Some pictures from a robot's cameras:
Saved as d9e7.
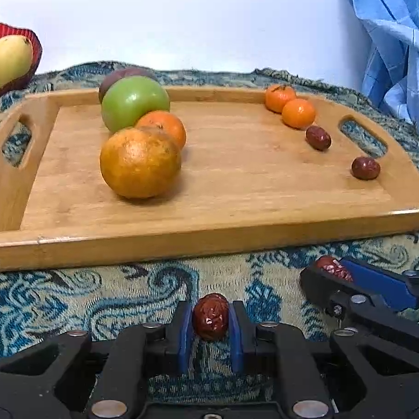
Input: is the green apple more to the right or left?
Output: Left.
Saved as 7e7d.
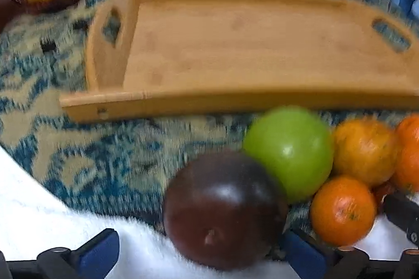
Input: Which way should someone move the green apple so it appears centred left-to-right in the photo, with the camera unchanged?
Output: Left.
